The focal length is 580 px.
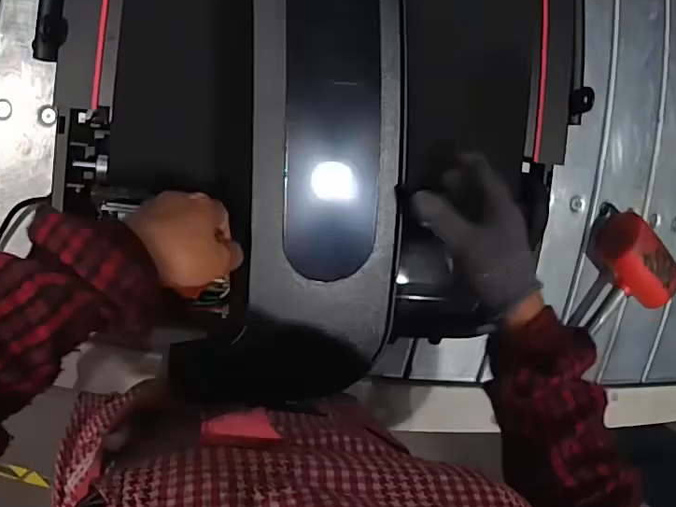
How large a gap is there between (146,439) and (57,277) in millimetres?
215

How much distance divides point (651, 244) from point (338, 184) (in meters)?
0.417

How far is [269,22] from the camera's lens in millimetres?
401

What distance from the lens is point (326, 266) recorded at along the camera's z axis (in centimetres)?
45.7

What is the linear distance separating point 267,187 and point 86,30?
0.207 metres

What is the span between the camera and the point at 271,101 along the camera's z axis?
0.416 meters

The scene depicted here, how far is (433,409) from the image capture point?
674mm

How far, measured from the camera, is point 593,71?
0.620 m

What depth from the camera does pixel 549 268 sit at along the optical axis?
0.675 metres

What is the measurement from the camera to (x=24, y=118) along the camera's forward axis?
0.496 m

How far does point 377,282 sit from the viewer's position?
474mm

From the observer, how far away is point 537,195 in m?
0.545

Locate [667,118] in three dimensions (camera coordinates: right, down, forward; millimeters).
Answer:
(445, -149, 651)

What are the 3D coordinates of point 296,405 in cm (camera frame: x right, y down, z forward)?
(-3.1, 13.5, 49.9)

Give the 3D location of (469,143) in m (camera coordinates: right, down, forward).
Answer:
(0.119, -0.092, 0.497)

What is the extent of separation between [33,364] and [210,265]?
130mm
